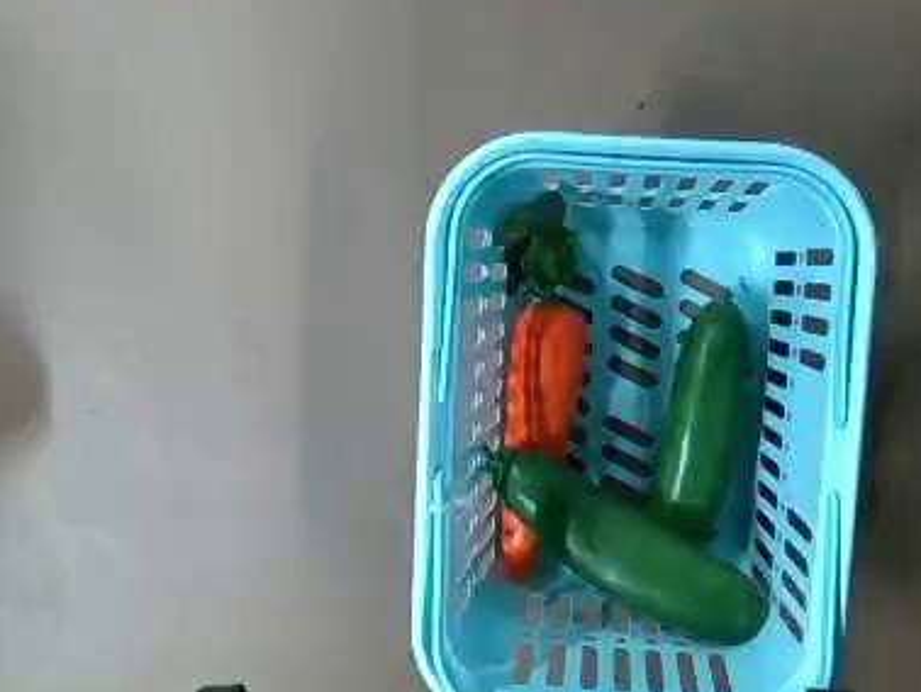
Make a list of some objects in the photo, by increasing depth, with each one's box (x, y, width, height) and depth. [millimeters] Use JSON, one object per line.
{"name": "green cucumber", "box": [490, 451, 277, 192], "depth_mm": 510}
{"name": "orange carrot", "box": [502, 302, 88, 278], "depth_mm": 531}
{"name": "green cucumber", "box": [648, 297, 102, 244], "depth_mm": 533}

